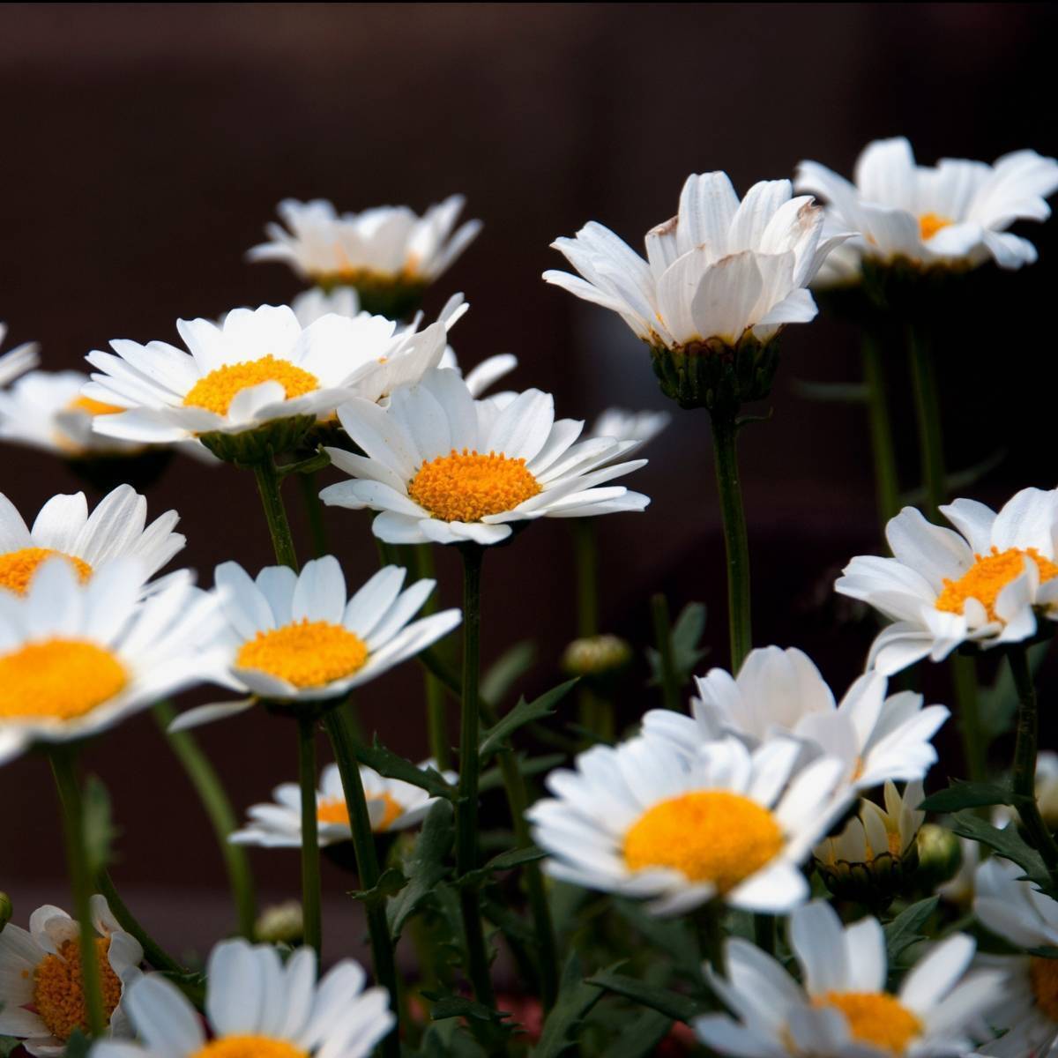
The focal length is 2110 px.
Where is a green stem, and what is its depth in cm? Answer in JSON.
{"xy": [472, 778], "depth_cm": 29.8}
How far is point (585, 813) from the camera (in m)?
0.248
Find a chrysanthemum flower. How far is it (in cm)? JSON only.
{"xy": [472, 465], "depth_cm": 29.8}
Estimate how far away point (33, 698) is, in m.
0.247
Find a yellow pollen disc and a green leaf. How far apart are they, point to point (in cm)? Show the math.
Yellow pollen disc: pixel (704, 837), depth ~ 24.3 cm
Green leaf: pixel (423, 867), depth ~ 29.9 cm
Offset across the image ~ 3.7 cm
Depth offset = 29.9 - 24.3 = 5.6 cm
Distance = sqrt(offset across the image**2 + depth offset**2) = sqrt(3.7**2 + 5.6**2) = 6.7 cm
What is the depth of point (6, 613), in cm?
25.7
